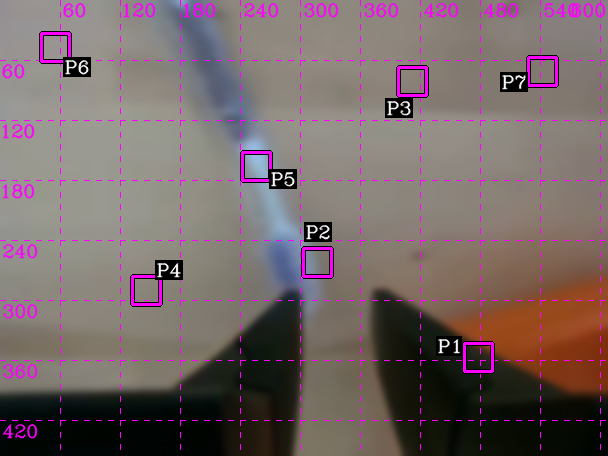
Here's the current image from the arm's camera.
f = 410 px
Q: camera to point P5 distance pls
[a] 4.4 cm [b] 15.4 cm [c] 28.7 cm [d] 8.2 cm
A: [b]
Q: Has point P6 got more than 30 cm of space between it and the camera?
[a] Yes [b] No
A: [b]
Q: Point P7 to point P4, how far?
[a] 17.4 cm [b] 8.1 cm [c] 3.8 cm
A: [a]
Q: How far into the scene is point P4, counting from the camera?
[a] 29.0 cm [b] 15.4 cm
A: [b]
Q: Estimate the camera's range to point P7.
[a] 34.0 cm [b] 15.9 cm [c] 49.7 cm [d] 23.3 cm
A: [b]
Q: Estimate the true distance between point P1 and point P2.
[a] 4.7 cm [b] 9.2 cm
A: [b]
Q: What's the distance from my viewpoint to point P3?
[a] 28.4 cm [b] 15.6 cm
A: [b]
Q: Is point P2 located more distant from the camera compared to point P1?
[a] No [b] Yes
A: [b]
